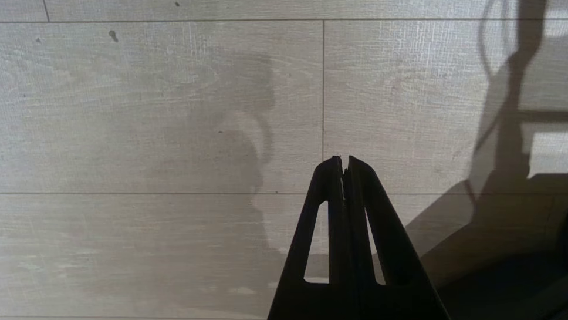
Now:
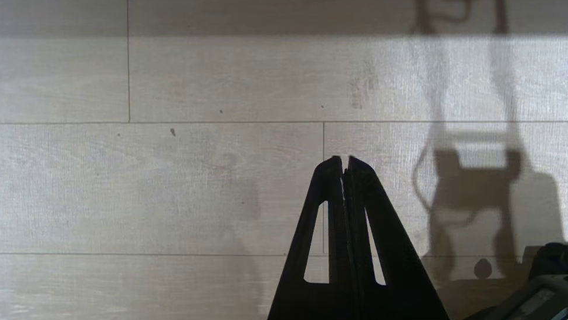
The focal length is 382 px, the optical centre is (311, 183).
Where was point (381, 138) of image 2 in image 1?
[403, 44]
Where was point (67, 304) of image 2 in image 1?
[29, 246]
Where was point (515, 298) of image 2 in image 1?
[567, 287]
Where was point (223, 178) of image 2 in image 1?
[191, 100]
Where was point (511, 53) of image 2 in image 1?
out of view
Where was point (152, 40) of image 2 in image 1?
out of view
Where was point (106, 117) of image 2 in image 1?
[14, 13]
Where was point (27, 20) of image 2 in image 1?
out of view
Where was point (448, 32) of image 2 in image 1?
out of view
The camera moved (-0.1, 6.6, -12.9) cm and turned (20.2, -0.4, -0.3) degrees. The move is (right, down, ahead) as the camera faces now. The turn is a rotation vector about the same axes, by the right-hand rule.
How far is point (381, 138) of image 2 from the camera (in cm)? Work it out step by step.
Same point in image 1: (403, 44)
Lens distortion: small
Corrected for the turn = (403, 44) rotated by (-20.2, 0.4, 0.3) degrees = (401, 185)
Shift in y = 185 - 138 = 47 px
Pixels from centre = 185 - 183 = 2 px
Depth = (focal length × move down - pixels from centre × move ahead) / shift = (382 × 6.6 - 2 × (-12.9)) / 47 = (2521.2 - (-25.8)) / 47 = 2547 / 47 = 54.2 cm
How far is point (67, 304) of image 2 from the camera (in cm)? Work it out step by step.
Same point in image 1: (29, 246)
Lens distortion: small
Corrected for the turn = (29, 246) rotated by (-20.2, 0.4, 0.3) degrees = (-5, 397)
Shift in y = 397 - 304 = 93 px
Pixels from centre = 397 - 183 = 214 px
Depth = (focal length × move down - pixels from centre × move ahead) / shift = (382 × 6.6 - 214 × (-12.9)) / 93 = (2521.2 - (-2760.6)) / 93 = 5281.8 / 93 = 56.8 cm
